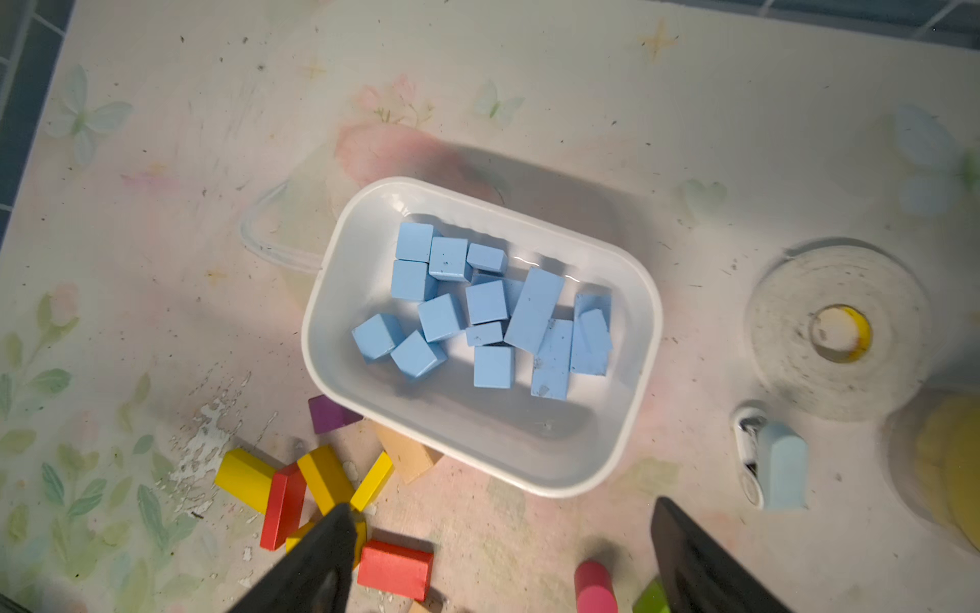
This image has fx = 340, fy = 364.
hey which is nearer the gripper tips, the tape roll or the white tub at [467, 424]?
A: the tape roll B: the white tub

B

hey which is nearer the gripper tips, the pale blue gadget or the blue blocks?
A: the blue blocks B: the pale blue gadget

A

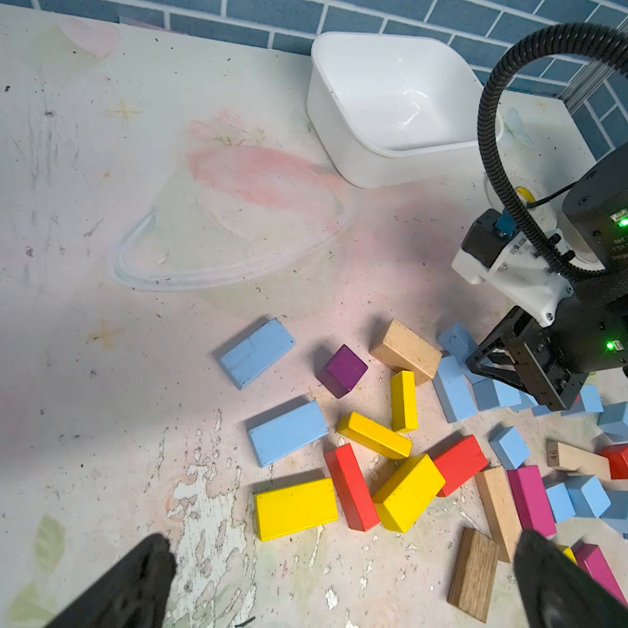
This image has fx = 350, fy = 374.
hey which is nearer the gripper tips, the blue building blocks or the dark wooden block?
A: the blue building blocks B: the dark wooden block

A

